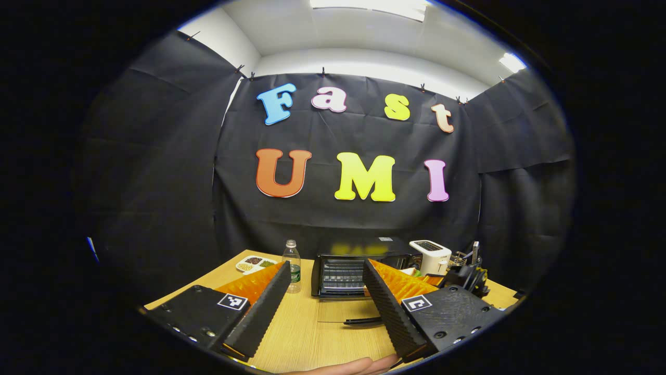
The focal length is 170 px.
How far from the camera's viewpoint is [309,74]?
0.895 metres

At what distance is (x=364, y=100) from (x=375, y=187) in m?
0.639

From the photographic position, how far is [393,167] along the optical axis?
2.907ft

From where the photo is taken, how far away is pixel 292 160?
2.822 feet

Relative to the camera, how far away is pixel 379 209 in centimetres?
86.1

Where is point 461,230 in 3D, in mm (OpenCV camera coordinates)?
(825, 283, 782)

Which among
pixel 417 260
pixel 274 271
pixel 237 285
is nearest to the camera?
pixel 237 285

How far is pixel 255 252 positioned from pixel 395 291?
82.9 centimetres

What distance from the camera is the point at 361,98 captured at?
2.976 ft

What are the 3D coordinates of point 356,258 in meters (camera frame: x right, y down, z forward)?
(0.066, 0.199, 0.402)

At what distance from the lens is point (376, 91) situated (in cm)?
92.5

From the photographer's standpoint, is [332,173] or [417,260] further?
[332,173]

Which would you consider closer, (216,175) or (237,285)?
(237,285)

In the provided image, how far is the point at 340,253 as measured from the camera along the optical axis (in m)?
0.416

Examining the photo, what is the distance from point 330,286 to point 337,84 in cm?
124.7

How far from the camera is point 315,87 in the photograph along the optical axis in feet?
2.934

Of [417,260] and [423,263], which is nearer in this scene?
[417,260]

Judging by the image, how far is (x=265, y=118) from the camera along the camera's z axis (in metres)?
0.861

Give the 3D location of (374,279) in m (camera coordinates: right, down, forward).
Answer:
(0.033, 0.077, 0.108)

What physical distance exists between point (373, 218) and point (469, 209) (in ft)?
2.120

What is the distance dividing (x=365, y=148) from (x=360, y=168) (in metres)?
0.141

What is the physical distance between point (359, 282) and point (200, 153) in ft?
3.228

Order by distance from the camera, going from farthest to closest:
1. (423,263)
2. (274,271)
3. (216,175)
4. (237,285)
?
1. (216,175)
2. (423,263)
3. (274,271)
4. (237,285)
